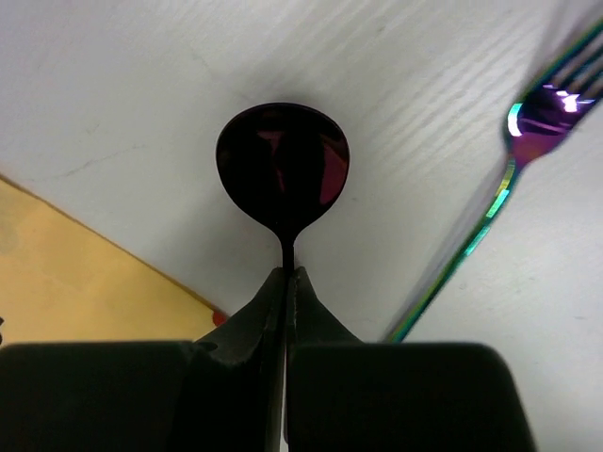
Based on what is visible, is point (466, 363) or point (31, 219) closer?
point (466, 363)

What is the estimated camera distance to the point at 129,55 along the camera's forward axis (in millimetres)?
108

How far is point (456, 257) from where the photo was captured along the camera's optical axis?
0.499 feet

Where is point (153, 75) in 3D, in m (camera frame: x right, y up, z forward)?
(-0.045, 0.046, 0.111)

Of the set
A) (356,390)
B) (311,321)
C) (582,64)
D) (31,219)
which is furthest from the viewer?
(31,219)

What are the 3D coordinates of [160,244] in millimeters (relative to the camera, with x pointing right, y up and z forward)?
(-55, -6, 144)

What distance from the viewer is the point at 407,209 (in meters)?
0.140

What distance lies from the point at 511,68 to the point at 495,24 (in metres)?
0.015

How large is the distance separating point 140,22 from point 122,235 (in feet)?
0.247

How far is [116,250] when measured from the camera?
0.144 m

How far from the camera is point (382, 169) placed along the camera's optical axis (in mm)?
131

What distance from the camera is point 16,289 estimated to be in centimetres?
15.3

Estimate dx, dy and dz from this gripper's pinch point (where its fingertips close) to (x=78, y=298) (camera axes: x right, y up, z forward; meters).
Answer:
(-0.090, -0.010, 0.008)

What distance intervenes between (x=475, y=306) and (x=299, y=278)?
0.300 ft

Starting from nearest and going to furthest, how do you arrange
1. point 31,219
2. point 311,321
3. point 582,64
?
point 311,321 → point 582,64 → point 31,219

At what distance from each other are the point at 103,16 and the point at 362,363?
116 millimetres

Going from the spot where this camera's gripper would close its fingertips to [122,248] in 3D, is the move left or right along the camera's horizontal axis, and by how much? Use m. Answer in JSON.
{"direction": "left", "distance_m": 0.066}

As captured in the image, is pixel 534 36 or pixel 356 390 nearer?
pixel 356 390

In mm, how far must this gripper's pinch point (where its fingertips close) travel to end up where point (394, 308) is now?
52

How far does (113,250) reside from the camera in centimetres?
14.4

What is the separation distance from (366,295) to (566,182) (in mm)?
87

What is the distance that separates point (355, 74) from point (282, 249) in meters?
0.065

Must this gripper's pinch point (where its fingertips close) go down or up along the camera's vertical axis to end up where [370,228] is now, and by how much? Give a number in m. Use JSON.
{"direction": "up", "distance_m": 0.019}

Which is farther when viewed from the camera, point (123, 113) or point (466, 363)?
point (123, 113)

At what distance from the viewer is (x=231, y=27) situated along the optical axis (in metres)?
0.105

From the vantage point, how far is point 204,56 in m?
0.109

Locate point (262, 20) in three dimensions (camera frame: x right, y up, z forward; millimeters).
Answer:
(-12, 59, 104)
